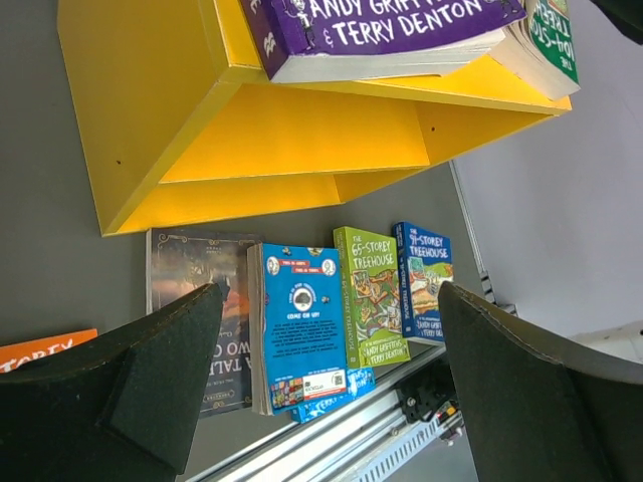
Moving the center of a region of interest from the dark book at pixel (186, 258) over to the orange book at pixel (18, 353), is the horizontal move to the left or right?
A: right
B: left
B: left
Which of the orange book at pixel (18, 353) or the dark book at pixel (186, 258) would a wiper moving upward from the image's bottom border reach sooner?
A: the dark book
B: the orange book
B: the orange book
Does a push to the left in the image carry the orange book at pixel (18, 353) toward or away from the dark book at pixel (186, 258)?
A: away from
B: toward
A: away from
